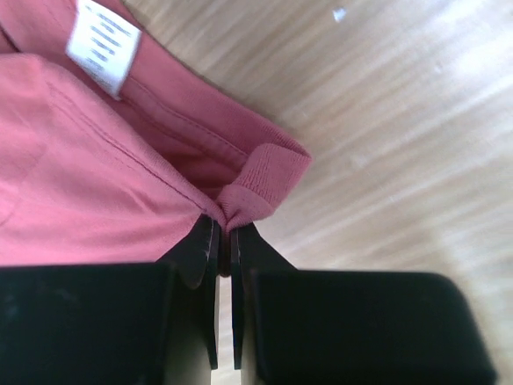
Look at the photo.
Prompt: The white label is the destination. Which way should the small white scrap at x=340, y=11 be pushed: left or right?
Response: Left.

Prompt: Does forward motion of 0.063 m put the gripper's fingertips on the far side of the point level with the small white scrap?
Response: Yes.

